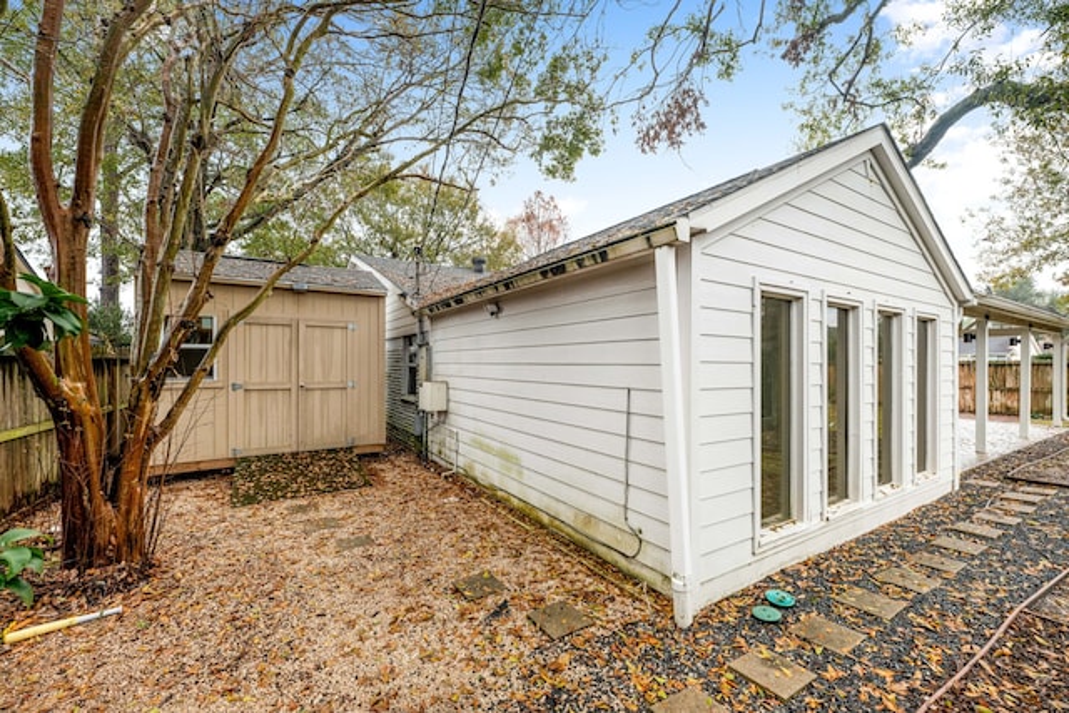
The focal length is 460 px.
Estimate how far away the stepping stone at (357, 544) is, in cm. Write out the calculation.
Endpoints: (336, 546), (372, 538)
Physical span ≈ 34.5 cm
Span in the image = √((372 − 336)² + (546 − 538)²) = 37 px
Distance = focal length × physical span / span in the image = 460 × 34.5 / 37 = 428.9 cm
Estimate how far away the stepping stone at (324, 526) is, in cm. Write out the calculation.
Endpoints: (303, 528), (339, 521)
Physical span ≈ 37.4 cm
Span in the image = √((339 − 303)² + (528 − 521)²) = 37 px
Distance = focal length × physical span / span in the image = 460 × 37.4 / 37 = 465.0 cm
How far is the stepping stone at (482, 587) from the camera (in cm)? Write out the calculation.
Endpoints: (457, 592), (499, 580)
Physical span ≈ 33.2 cm
Span in the image = √((499 − 457)² + (592 − 580)²) = 44 px
Distance = focal length × physical span / span in the image = 460 × 33.2 / 44 = 347.1 cm
